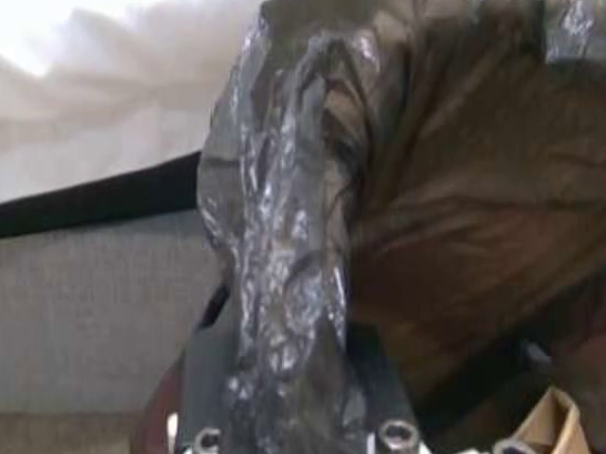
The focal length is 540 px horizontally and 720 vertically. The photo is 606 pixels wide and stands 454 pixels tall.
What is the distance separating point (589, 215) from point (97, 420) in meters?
0.387

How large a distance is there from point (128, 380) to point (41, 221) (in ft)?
0.489

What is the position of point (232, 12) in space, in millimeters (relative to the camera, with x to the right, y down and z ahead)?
(-35, -77, 266)

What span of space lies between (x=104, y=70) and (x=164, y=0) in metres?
0.037

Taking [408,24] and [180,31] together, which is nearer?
[408,24]

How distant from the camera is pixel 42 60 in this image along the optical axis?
23.6 centimetres

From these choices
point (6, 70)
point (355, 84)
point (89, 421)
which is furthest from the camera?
point (89, 421)

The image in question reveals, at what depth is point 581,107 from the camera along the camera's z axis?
17.2cm

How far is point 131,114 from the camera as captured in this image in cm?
26.6

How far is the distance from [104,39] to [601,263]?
0.698 ft

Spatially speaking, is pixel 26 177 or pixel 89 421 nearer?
pixel 26 177

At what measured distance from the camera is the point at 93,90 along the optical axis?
0.827 feet

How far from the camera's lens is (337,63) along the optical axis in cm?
12.6

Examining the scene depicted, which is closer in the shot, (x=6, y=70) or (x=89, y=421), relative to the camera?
(x=6, y=70)

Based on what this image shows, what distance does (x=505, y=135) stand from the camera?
173 mm

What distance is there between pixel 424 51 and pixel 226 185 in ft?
0.178

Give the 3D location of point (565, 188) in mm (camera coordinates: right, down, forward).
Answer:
(83, -9, 188)

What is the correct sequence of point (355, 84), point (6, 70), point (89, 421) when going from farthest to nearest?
1. point (89, 421)
2. point (6, 70)
3. point (355, 84)

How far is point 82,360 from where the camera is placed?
0.405m

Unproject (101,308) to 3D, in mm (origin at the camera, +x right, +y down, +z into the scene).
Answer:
(-149, 45, 383)

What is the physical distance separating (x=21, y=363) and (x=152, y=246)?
137 millimetres

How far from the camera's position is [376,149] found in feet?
0.448

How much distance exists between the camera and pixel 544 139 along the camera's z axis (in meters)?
0.176
